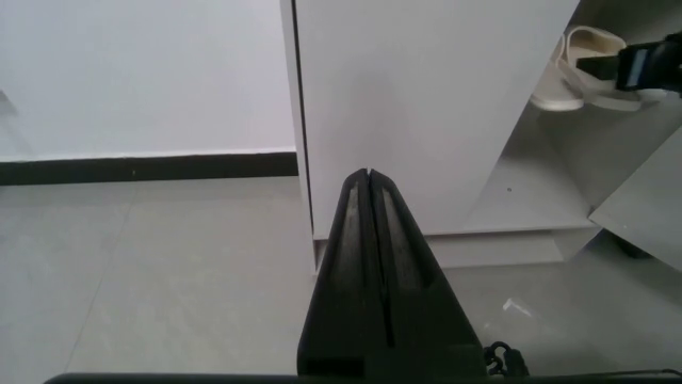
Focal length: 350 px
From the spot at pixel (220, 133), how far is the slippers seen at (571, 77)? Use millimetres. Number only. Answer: 626
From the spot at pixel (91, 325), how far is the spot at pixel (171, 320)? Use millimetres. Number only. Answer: 141
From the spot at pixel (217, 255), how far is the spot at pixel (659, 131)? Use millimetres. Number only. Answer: 758
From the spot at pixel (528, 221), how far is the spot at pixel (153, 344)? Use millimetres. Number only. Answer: 682
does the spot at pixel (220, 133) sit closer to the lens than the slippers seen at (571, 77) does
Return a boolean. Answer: False
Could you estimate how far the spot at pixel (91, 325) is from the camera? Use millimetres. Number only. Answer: 621
